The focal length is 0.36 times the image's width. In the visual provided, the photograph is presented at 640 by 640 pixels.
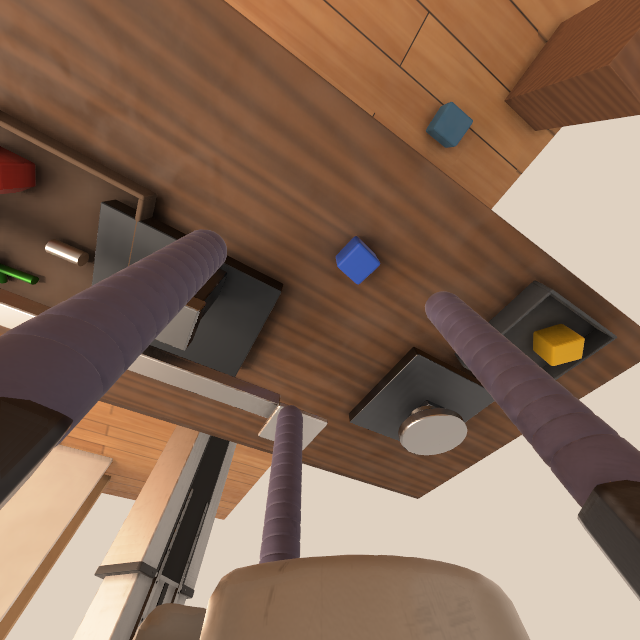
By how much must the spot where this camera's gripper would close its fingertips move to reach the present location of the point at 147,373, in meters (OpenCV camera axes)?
(-0.144, 0.040, 0.074)

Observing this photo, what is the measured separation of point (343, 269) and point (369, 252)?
0.097ft

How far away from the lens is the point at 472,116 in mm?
842

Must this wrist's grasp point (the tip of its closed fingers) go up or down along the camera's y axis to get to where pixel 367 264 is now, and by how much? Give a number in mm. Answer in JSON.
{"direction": "up", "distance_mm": 60}

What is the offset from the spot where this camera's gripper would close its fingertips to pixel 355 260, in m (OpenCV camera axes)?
(0.037, -0.063, 0.104)

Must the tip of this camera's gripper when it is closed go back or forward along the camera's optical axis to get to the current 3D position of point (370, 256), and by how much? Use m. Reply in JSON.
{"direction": "forward", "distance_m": 0.103}

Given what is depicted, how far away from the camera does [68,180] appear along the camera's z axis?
0.233 m

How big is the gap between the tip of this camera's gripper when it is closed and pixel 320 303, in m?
0.167

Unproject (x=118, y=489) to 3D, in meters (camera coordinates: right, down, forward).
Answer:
(-1.708, 1.437, 2.137)

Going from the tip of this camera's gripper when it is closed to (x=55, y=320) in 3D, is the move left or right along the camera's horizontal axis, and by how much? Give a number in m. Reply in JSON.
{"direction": "left", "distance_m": 0.041}

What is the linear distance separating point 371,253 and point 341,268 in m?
0.032

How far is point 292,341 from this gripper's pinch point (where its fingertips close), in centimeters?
20.0

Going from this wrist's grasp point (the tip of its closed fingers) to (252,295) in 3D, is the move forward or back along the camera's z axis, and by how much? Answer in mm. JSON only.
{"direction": "forward", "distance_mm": 135}

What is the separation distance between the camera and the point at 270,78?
0.657 feet

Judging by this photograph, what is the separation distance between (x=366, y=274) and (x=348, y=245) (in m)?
0.036

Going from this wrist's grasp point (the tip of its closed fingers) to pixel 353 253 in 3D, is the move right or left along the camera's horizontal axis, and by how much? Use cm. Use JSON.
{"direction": "right", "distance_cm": 3.5}

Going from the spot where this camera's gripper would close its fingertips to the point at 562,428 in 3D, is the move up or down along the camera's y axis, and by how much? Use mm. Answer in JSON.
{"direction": "down", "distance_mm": 21}

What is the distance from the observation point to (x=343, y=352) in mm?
346

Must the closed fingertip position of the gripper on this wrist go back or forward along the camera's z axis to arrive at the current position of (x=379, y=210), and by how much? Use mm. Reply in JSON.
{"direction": "forward", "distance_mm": 111}

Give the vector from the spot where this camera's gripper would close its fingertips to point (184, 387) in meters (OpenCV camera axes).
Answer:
(-0.118, 0.055, 0.082)
